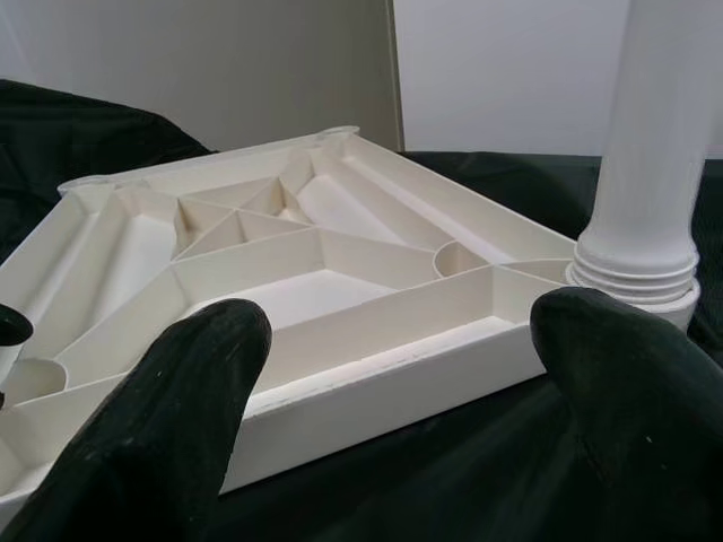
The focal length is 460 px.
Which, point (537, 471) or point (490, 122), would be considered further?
point (490, 122)

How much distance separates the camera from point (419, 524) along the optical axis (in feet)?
0.459

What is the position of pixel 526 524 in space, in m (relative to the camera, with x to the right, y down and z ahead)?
(0.050, 0.078, 0.137)

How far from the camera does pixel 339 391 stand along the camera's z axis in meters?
0.157

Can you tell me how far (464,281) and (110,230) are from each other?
0.276 m

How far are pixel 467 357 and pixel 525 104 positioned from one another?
0.364 metres

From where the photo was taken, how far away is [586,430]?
0.082 meters

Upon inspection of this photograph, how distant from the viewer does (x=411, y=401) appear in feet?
0.557

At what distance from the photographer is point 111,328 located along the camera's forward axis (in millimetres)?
201

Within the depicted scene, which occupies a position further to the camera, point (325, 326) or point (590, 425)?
point (325, 326)

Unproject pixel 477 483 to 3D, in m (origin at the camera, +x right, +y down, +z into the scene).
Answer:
(0.038, 0.072, 0.150)

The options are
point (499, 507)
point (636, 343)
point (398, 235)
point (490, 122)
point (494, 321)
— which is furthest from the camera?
point (490, 122)

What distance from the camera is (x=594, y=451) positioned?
7.9cm

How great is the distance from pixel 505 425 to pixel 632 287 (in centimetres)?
6.7

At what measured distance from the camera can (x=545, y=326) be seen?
0.094m

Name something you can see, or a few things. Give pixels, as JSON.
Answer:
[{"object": "upright leg", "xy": [651, 171]}]

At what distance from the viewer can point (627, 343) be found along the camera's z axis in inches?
2.81

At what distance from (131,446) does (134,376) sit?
0.013 metres
